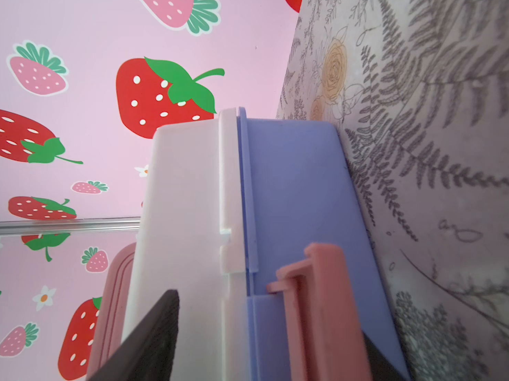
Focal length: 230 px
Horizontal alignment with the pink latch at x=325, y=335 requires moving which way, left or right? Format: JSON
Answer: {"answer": "right"}
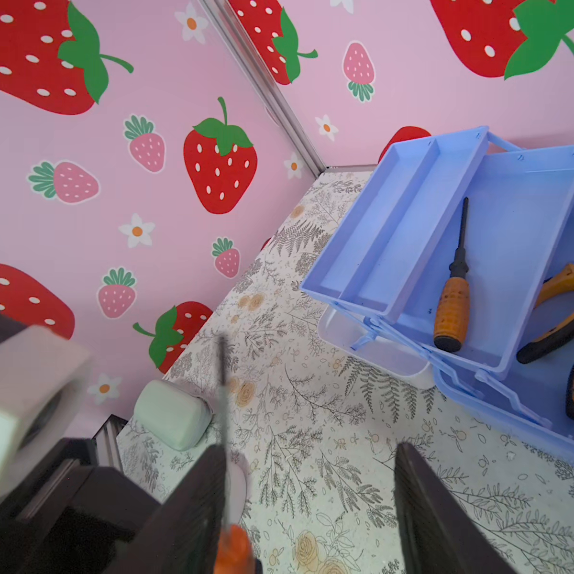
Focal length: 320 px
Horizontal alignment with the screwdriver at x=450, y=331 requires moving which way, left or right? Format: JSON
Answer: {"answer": "right"}
